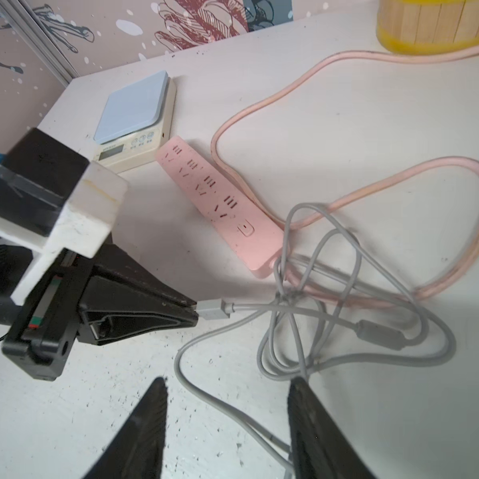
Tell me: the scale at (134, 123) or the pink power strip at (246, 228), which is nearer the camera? pink power strip
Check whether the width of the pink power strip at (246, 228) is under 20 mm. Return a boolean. false
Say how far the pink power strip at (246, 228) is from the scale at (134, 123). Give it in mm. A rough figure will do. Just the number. 279
